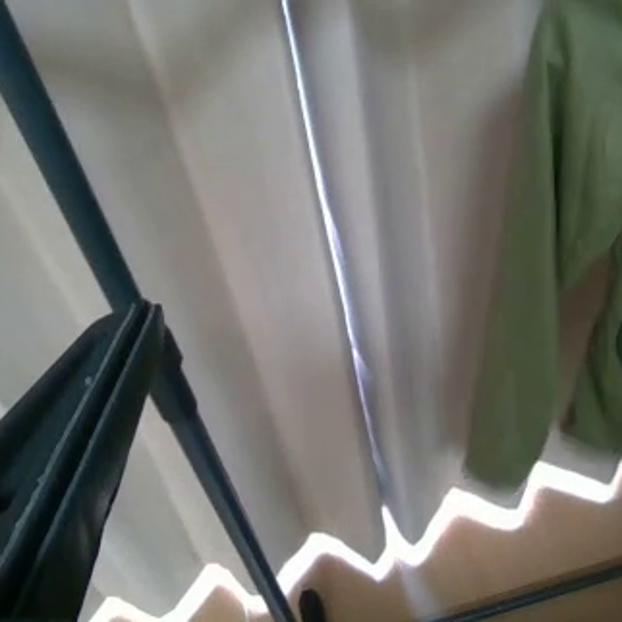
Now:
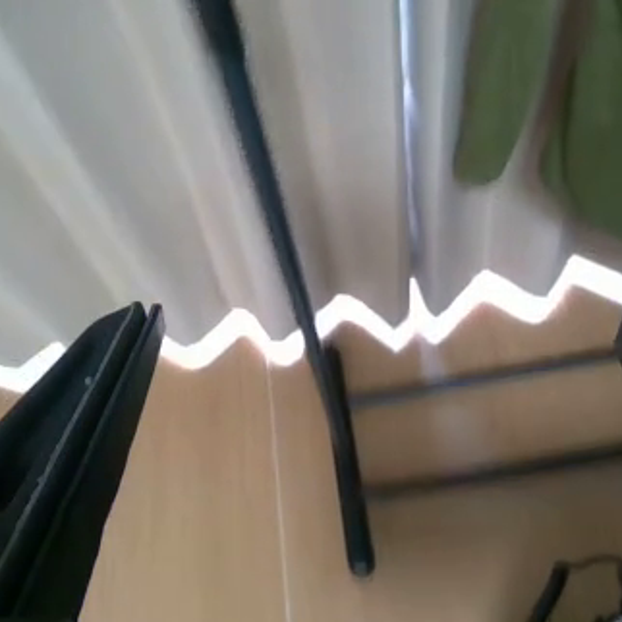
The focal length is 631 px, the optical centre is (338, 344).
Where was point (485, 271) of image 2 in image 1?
[453, 489]
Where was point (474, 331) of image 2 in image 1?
[453, 550]
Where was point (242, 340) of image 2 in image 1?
[218, 591]
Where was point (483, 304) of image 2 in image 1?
[458, 518]
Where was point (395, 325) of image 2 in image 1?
[373, 559]
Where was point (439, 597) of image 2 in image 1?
out of view
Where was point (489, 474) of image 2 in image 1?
out of view
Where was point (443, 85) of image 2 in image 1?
[386, 354]
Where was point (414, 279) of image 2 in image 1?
[385, 508]
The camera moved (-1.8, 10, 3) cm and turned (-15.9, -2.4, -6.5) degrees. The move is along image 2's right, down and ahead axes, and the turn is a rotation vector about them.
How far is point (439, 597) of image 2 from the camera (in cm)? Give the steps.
Same point in image 1: out of view, so can't triangulate
Depth ≈ 93.0 cm
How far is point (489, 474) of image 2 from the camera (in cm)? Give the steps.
Same point in image 1: out of view, so can't triangulate
Depth ≈ 100.7 cm
